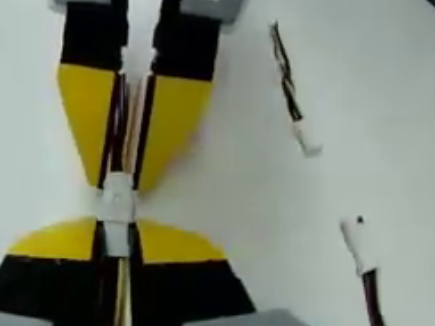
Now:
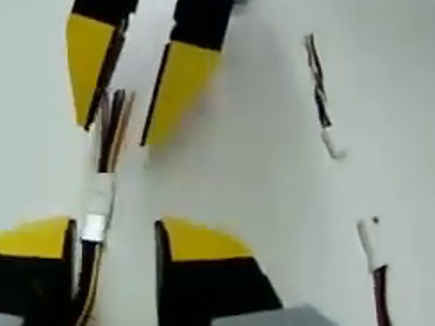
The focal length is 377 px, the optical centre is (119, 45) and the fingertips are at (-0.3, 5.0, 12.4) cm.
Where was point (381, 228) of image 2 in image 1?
[367, 228]
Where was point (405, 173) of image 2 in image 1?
[388, 167]
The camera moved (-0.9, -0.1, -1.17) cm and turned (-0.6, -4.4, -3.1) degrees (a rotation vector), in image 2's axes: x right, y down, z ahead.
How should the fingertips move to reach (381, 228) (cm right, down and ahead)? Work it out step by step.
Same point in image 1: (367, 228)
Lens distortion: too large to triangulate
Depth by eye ≈ 12.6 cm
Right of the camera ≈ 12.0 cm
Down from the camera ≈ 8.4 cm
From the fingertips = (right, down, depth) - fingertips = (12.0, 8.4, 12.6) - (-0.3, 5.0, 12.4) = (12.3, 3.4, 0.2) cm
Is that point where the fingertips would close? no
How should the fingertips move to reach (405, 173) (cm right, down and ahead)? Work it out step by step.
Same point in image 1: (388, 167)
Lens distortion: too large to triangulate
Depth by eye ≈ 14.3 cm
Right of the camera ≈ 14.7 cm
Down from the camera ≈ 6.6 cm
From the fingertips = (right, down, depth) - fingertips = (14.7, 6.6, 14.3) - (-0.3, 5.0, 12.4) = (15.0, 1.6, 1.9) cm
Is that point where the fingertips would close? no
